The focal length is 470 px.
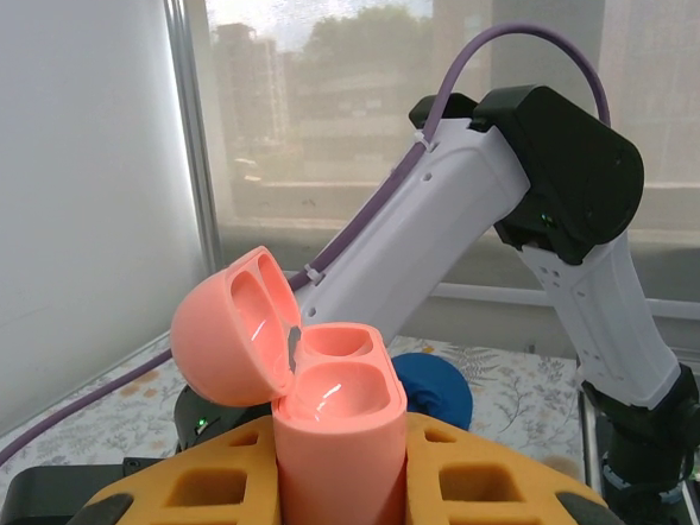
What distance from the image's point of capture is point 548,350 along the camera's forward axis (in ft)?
2.824

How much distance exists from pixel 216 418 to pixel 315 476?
18.0 cm

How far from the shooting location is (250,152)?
38.00 inches

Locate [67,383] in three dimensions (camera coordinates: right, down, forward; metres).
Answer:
(-0.472, 0.201, 0.756)

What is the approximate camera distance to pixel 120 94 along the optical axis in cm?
80.6

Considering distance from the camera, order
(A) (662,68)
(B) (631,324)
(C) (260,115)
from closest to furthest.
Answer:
1. (B) (631,324)
2. (A) (662,68)
3. (C) (260,115)

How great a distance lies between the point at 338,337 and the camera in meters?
0.099

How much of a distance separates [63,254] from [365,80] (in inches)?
23.20

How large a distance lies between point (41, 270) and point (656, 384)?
80.0cm

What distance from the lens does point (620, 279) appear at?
1.073 feet

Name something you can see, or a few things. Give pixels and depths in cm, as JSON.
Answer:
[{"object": "case", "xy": [336, 440], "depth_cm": 6.5}]

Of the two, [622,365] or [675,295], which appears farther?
[675,295]

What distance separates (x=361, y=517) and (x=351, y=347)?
3.6 cm

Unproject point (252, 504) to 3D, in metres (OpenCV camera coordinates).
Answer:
(-0.013, 0.033, 0.063)

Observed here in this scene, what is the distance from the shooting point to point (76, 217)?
751mm

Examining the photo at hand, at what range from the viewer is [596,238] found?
27.6 centimetres

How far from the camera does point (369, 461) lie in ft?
0.218

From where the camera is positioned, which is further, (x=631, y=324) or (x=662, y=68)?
(x=662, y=68)
